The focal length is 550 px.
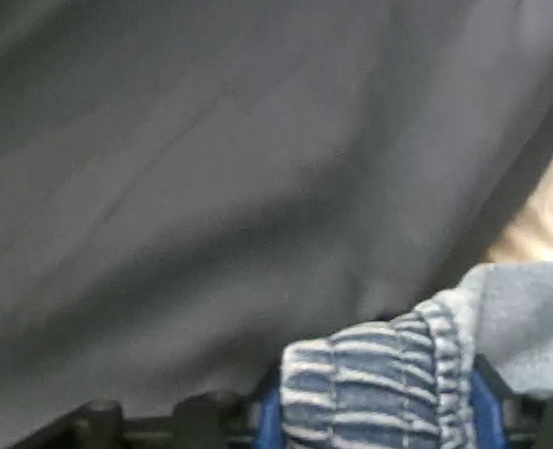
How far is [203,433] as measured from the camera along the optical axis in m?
0.088

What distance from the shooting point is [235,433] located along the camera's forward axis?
0.313 ft

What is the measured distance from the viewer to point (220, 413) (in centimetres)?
9.8

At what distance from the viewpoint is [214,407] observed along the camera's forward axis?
0.100m
